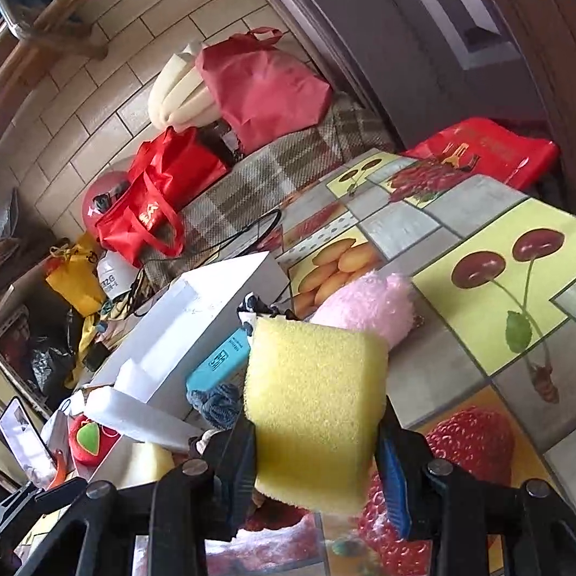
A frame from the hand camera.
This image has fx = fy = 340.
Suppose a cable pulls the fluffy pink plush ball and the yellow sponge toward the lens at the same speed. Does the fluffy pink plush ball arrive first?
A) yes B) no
B) no
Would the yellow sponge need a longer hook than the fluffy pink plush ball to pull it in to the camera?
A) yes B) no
B) no
